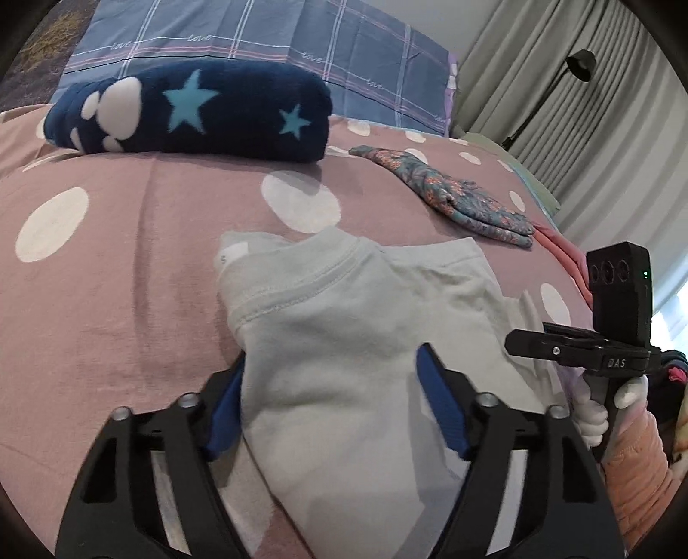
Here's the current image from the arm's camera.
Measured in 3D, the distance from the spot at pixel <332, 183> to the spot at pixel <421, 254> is 10.4 cm.
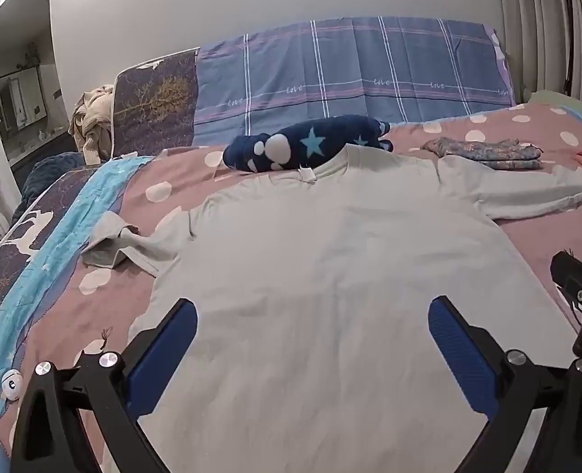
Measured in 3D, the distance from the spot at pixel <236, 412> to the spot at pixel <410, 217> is 30.8 cm.
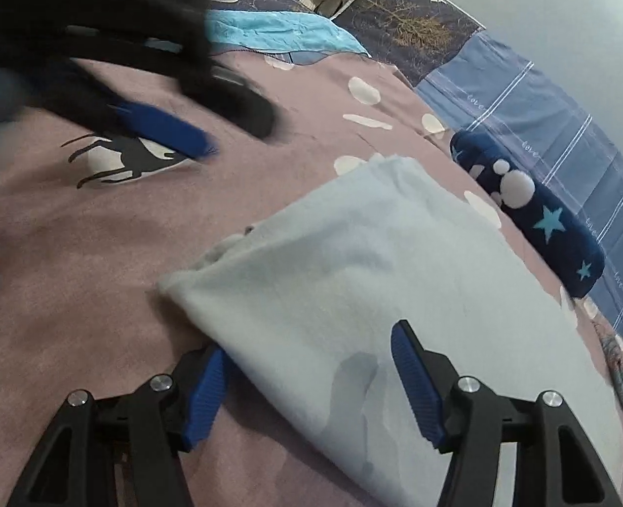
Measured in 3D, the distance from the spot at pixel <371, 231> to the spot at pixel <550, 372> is 19.3 cm.
